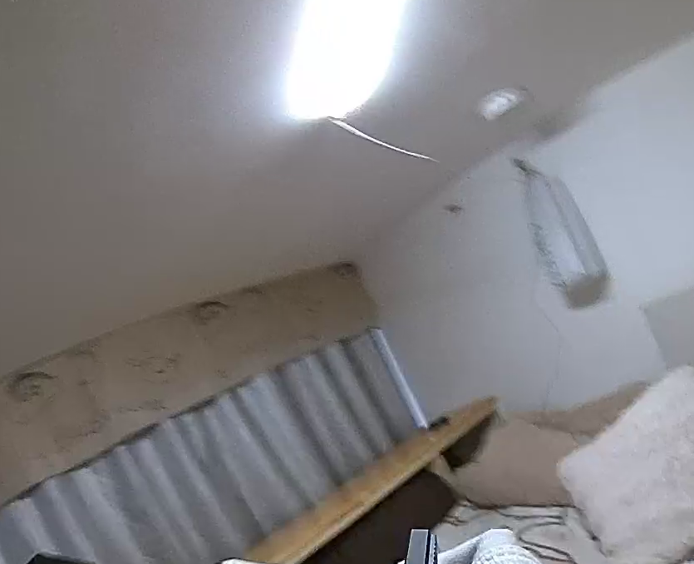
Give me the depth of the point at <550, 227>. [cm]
around 122.2 cm
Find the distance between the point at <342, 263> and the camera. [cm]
around 179.3 cm
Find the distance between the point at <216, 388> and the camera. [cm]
around 132.1 cm
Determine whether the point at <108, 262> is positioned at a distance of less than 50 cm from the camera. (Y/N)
N
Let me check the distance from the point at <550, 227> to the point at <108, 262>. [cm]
around 101.4 cm
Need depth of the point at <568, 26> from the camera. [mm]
around 832 mm
